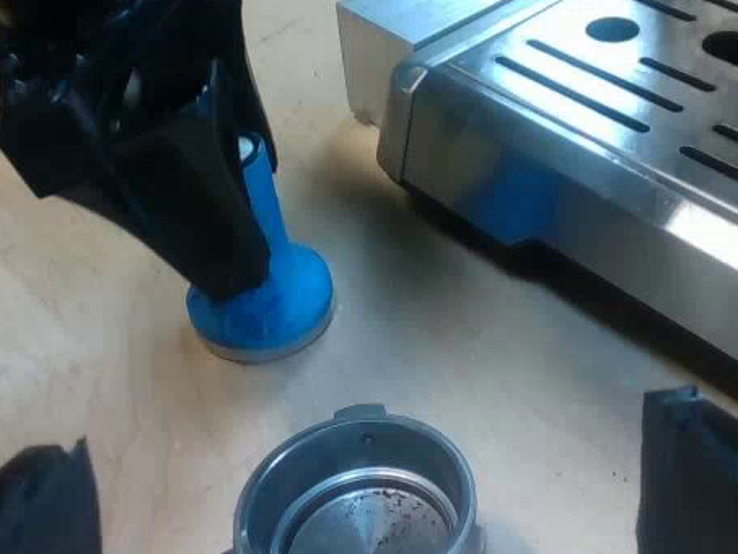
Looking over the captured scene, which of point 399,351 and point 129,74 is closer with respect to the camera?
point 129,74

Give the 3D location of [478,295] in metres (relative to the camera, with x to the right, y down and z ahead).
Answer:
(0.038, 0.006, 0.345)

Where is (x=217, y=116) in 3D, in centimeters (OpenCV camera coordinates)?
(-3.9, -4.1, 25.5)

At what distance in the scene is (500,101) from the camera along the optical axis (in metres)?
0.33

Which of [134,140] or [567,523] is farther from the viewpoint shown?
[567,523]

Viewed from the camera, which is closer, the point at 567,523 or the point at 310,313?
the point at 567,523

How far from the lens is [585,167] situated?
0.30 m

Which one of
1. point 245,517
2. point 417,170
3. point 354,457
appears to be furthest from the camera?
point 417,170

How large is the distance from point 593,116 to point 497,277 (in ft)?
0.22

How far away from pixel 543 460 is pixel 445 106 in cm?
12.4

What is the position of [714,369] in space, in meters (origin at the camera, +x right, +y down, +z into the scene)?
(0.106, 0.028, 0.309)

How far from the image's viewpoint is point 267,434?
1.015 ft

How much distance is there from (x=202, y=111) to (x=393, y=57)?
0.16 meters

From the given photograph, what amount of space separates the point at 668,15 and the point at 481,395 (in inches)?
6.15

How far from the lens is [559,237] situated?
31.6 centimetres

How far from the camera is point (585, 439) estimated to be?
0.967ft

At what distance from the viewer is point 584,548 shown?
26.8 cm

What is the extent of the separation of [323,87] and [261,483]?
9.96 inches

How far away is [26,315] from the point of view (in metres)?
0.36

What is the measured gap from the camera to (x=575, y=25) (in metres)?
0.36

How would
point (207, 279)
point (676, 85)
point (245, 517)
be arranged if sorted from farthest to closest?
point (676, 85) → point (207, 279) → point (245, 517)

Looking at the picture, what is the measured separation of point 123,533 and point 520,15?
9.13 inches

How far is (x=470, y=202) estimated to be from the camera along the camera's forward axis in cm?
34.4
